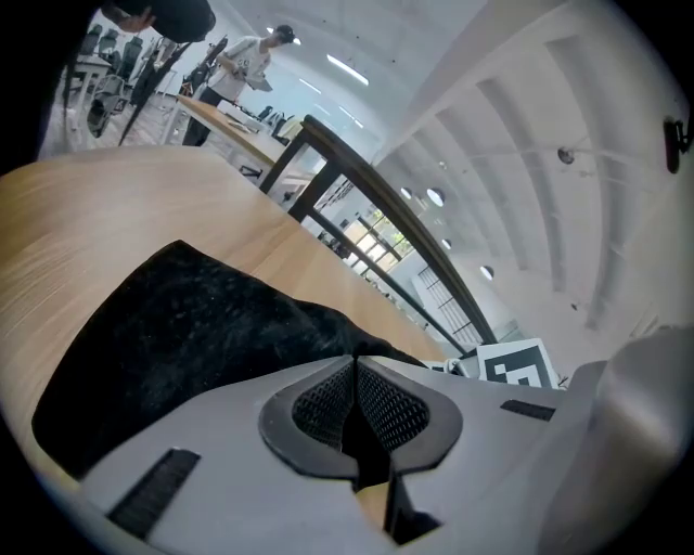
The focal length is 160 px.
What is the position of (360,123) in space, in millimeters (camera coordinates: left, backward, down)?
(-247, -3671, -4369)

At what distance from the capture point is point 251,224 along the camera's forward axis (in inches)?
11.00

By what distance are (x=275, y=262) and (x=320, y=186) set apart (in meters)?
0.35

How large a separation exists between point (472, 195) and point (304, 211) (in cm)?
569.6

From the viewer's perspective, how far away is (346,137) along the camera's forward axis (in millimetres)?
3898

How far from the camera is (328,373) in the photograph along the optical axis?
83 millimetres

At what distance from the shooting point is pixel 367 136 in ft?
12.83

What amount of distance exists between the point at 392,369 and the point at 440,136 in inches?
210.94

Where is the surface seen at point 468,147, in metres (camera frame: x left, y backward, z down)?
(-2.818, -2.844, -3.093)

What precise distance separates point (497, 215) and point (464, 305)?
17.120ft

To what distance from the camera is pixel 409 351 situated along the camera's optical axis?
42.2cm

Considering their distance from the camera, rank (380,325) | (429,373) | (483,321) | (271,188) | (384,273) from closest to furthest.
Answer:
(429,373) < (380,325) < (271,188) < (384,273) < (483,321)

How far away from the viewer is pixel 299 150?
0.44 m

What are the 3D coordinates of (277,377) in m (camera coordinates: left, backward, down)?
(0.039, -0.074, 0.054)

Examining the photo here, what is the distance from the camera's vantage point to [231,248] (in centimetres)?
21.3

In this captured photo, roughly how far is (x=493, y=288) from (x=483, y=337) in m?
5.97

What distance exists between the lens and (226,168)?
12.70 inches

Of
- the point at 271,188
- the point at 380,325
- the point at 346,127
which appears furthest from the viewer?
the point at 346,127

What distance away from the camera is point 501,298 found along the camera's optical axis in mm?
4573

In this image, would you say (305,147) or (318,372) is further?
(305,147)

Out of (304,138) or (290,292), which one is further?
(304,138)

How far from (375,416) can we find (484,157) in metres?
4.98

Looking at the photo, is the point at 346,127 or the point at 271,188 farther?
the point at 346,127
